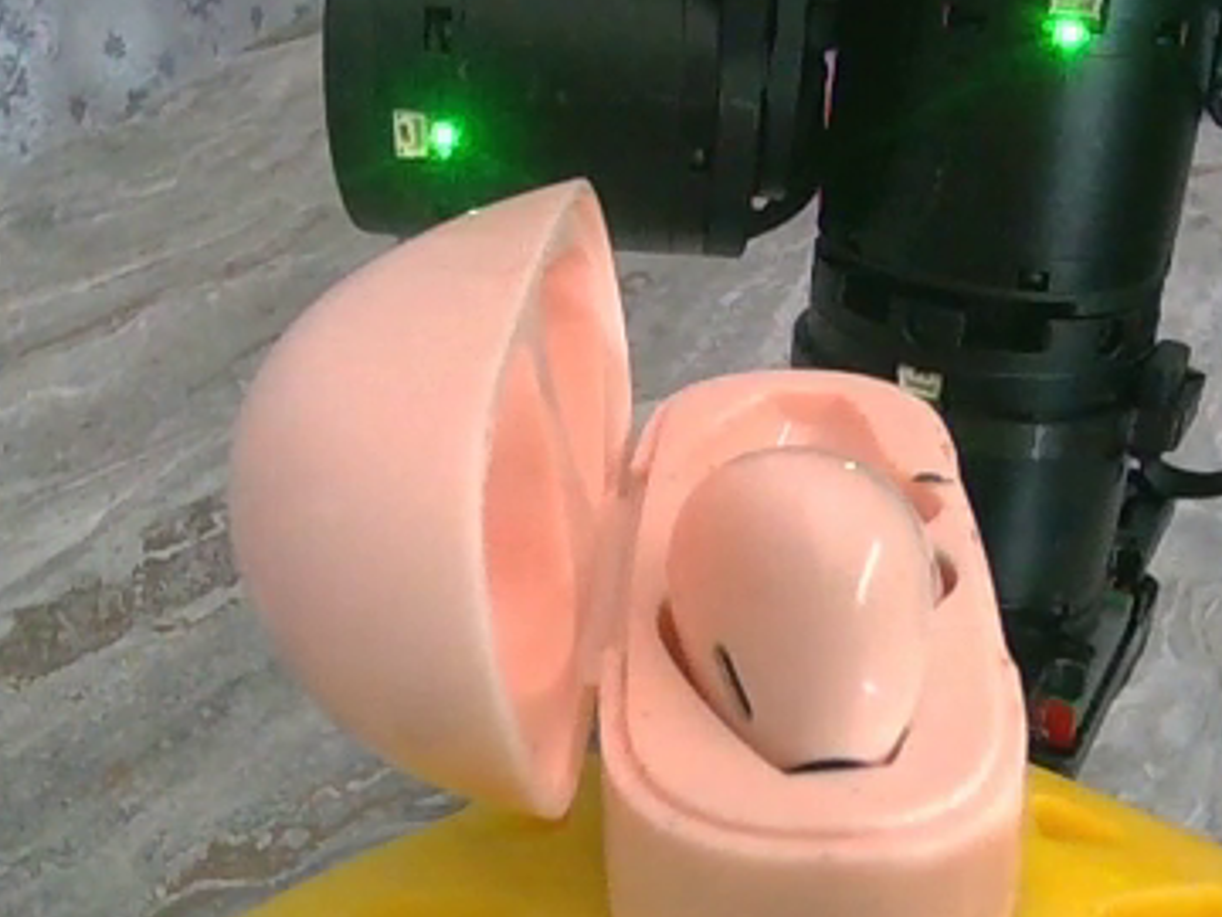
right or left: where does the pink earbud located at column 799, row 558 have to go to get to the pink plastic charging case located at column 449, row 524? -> left
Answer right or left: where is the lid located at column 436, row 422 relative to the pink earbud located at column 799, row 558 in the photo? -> left
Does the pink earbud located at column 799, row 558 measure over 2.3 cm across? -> no
